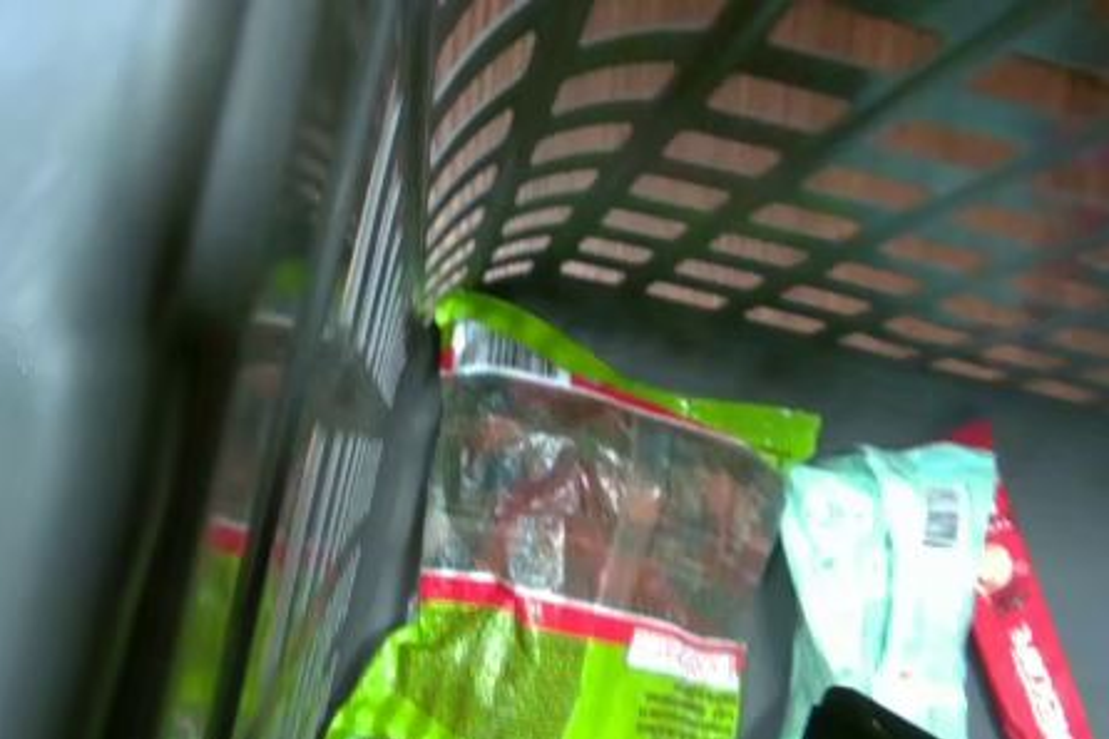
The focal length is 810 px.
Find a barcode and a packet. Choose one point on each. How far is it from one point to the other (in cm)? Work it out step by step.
Barcode: at (941, 536), depth ≈ 28.1 cm
Packet: at (1018, 648), depth ≈ 30.1 cm
Offset across the image ≈ 6.1 cm
Depth offset = 30.1 − 28.1 = 2.0 cm
Straight-line distance = √(offset across the image² + depth offset²) = √(6.1² + 2.0²) = 6.4 cm
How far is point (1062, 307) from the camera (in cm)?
21.7
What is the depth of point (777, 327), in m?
0.28
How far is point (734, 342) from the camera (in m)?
0.30
